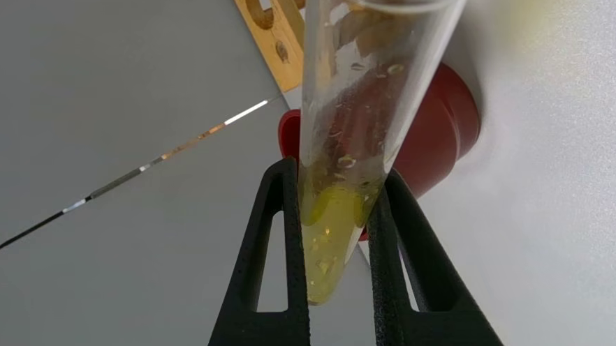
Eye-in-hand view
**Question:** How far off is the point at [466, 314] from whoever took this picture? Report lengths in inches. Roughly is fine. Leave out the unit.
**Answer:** 3

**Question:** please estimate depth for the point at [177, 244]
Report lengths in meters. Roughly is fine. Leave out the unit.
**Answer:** 0.41

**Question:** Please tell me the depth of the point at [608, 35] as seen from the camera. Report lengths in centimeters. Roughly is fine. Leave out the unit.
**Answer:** 19

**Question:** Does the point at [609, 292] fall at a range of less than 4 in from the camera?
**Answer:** no

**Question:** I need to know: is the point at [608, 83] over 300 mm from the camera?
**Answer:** no

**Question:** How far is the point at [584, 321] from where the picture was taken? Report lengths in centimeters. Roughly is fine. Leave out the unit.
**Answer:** 28

